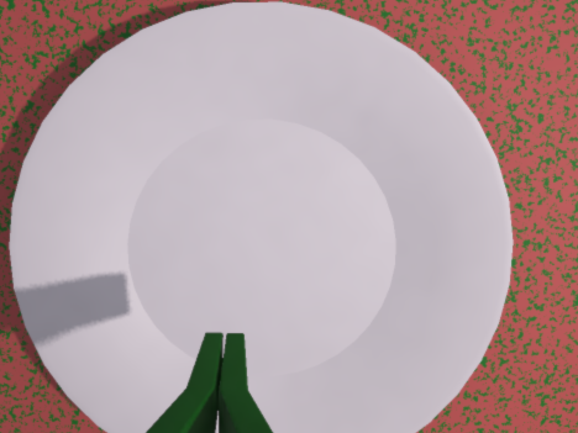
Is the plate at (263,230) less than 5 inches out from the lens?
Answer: no
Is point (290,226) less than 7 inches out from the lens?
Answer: no
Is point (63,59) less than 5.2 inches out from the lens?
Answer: no
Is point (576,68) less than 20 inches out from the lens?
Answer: yes
